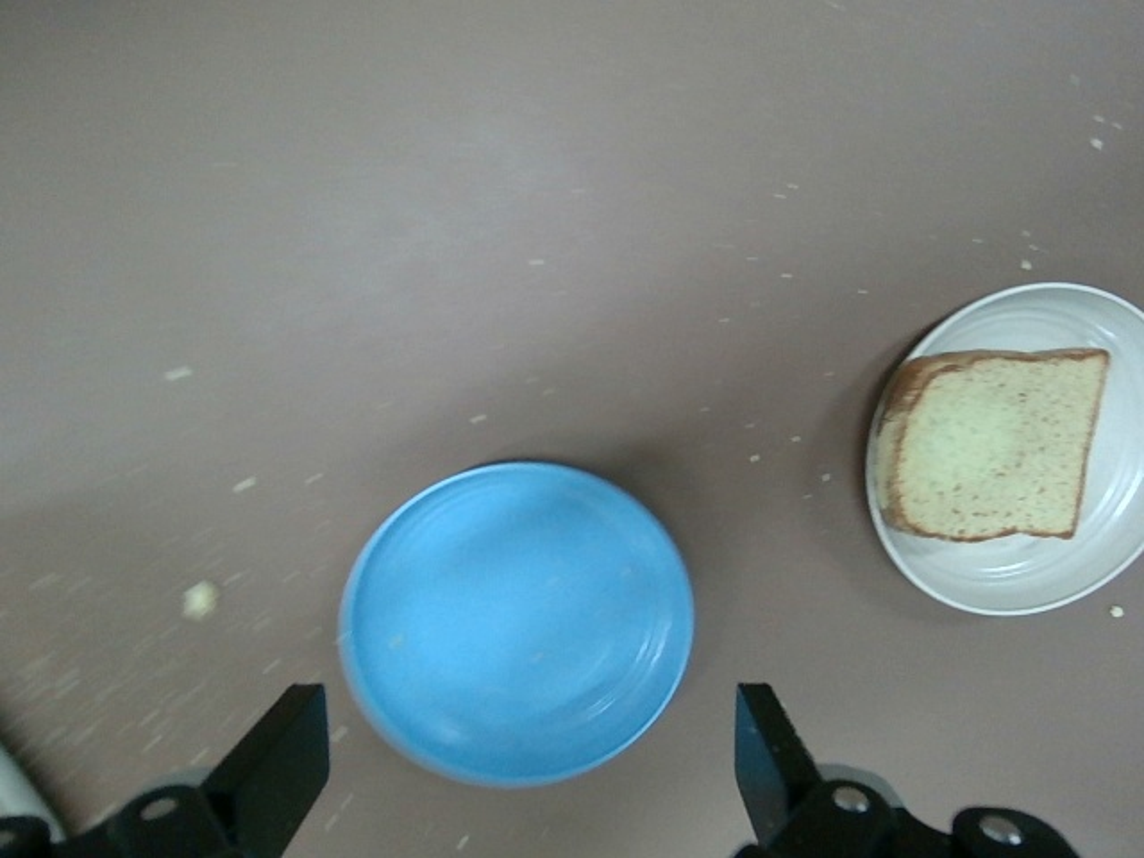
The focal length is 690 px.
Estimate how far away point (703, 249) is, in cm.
38.3
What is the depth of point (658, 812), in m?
0.453
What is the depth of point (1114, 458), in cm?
41.9
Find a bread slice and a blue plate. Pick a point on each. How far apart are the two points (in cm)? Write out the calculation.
Bread slice: at (984, 442), depth ≈ 38.3 cm
Blue plate: at (519, 617), depth ≈ 41.2 cm
Difference across the image ≈ 28.1 cm
Depth difference = 41.2 − 38.3 = 2.9 cm
Total distance = √(difference across the image² + depth difference²) = √(28.1² + 2.9²) = 28.2 cm
